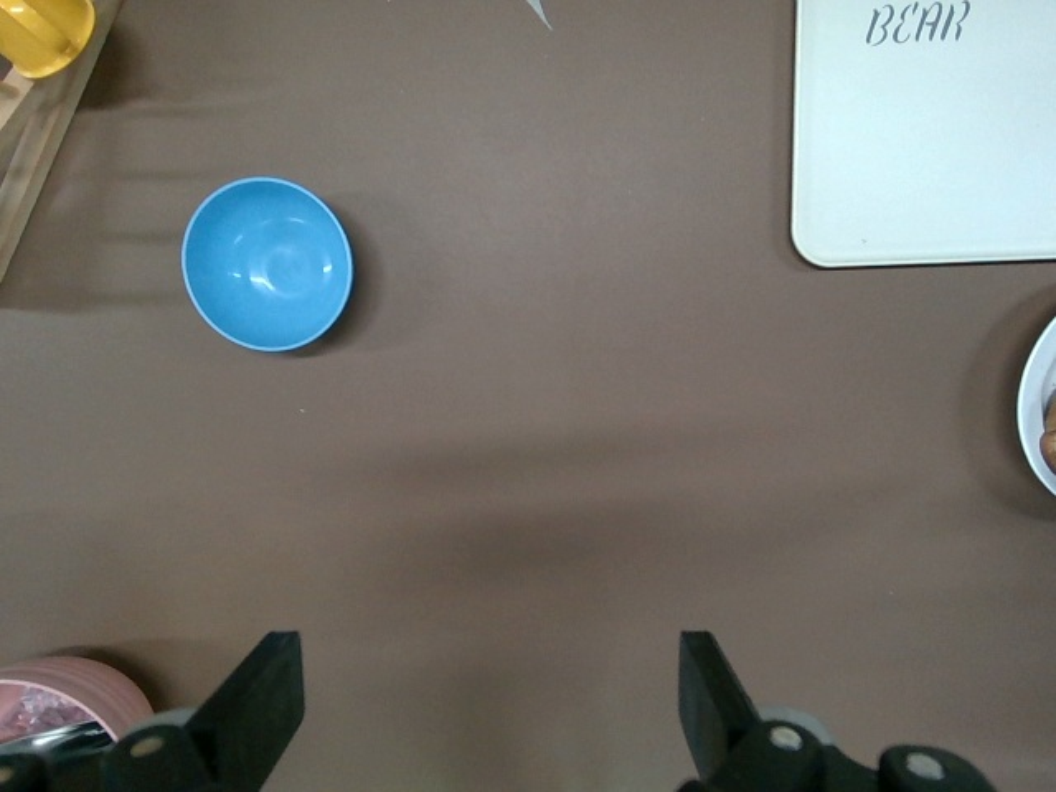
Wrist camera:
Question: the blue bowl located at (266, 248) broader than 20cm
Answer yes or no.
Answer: No.

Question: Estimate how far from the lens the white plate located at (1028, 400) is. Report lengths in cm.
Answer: 53.7cm.

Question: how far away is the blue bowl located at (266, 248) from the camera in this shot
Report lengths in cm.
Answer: 53.7cm.

